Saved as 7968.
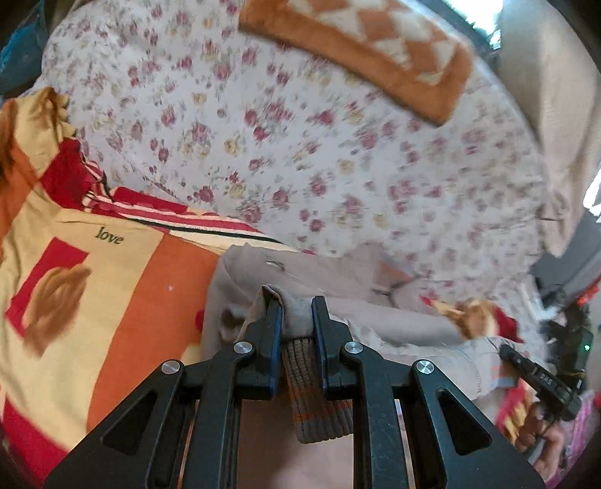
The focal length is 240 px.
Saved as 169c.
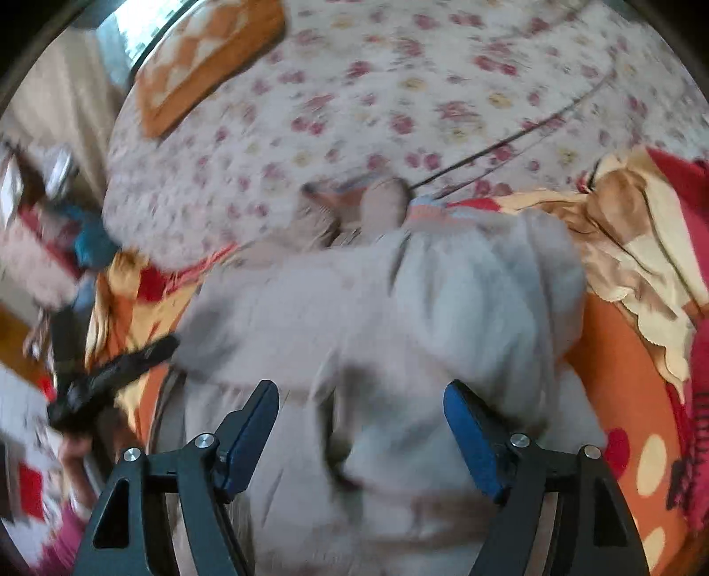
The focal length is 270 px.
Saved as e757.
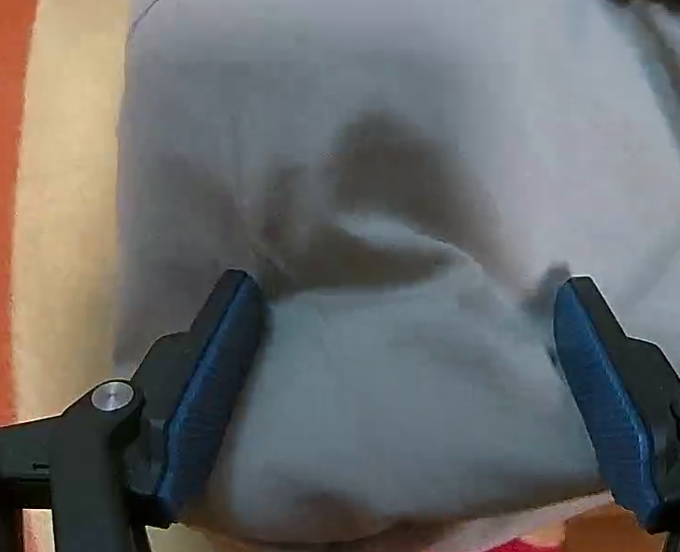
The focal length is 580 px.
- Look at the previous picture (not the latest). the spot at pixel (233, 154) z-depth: 14.0 inches
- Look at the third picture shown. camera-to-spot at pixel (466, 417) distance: 4.0 inches
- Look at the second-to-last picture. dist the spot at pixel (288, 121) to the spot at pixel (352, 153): 4.5 inches
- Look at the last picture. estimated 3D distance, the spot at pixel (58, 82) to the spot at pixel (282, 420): 5.8 inches
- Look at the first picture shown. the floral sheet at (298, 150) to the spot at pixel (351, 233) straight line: 6.0 inches
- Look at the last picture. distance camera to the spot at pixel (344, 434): 4.0 inches
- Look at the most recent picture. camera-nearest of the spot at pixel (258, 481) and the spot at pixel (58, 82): the spot at pixel (258, 481)
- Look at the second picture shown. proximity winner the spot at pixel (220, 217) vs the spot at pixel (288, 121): the spot at pixel (288, 121)
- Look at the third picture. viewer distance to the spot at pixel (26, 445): 3.0 inches
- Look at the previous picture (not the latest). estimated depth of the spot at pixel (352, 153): 11.6 inches
